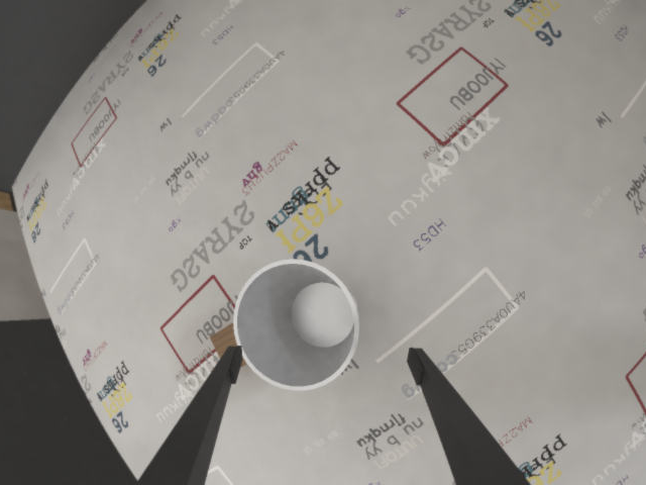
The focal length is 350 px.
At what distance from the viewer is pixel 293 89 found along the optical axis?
1.092ft

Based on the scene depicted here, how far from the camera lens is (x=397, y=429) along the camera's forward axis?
0.903 ft

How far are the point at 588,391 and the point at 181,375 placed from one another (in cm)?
40.1

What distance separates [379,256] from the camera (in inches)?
11.63

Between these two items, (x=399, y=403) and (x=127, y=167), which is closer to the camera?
(x=399, y=403)

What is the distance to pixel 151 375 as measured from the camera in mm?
348

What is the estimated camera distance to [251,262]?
32.6 cm

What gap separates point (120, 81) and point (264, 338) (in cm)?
42.0

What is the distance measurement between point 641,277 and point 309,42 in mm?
401

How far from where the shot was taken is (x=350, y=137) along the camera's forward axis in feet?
1.024

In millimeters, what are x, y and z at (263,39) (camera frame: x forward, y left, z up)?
(350, 64, 229)

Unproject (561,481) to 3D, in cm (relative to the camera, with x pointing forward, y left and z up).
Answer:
(22.5, -22.8, -22.2)

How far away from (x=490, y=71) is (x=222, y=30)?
0.311 metres

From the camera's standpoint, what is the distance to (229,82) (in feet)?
1.166

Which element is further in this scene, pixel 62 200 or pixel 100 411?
pixel 62 200

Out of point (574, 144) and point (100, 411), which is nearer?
point (574, 144)

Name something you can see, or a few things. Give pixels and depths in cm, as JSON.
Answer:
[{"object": "cup", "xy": [296, 324], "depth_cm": 30.5}]

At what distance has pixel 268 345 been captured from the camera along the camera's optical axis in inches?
10.33
